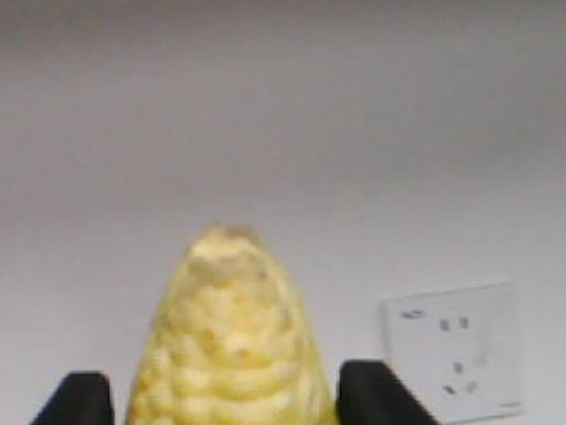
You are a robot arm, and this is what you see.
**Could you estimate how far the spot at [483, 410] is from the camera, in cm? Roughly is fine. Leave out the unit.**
64

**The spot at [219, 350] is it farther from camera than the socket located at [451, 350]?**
No.

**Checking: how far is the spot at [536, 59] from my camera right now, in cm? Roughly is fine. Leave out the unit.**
64

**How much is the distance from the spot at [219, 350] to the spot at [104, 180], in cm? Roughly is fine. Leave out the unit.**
51

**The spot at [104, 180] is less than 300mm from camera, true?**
No.

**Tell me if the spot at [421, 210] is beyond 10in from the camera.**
Yes.

